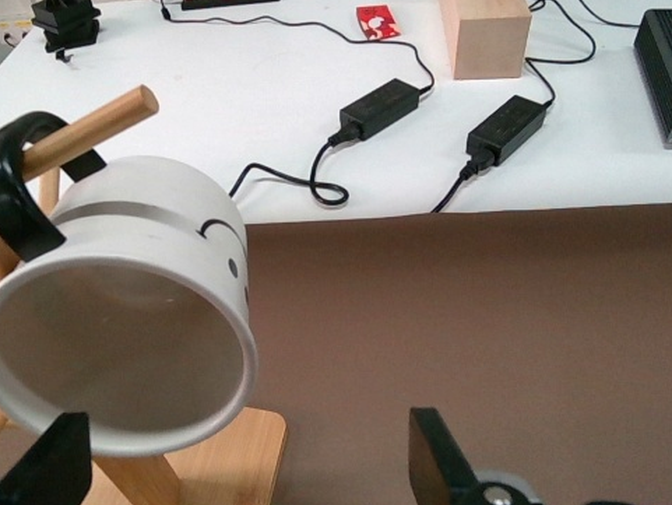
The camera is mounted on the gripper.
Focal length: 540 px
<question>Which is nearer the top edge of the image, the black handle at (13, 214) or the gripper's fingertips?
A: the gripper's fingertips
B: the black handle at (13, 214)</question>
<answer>B</answer>
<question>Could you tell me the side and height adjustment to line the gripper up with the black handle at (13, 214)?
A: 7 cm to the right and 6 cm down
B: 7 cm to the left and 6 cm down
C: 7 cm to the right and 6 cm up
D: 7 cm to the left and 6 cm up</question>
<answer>D</answer>
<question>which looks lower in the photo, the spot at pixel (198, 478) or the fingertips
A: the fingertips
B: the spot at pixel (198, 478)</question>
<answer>B</answer>
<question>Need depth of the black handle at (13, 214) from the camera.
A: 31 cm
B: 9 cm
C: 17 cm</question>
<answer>C</answer>
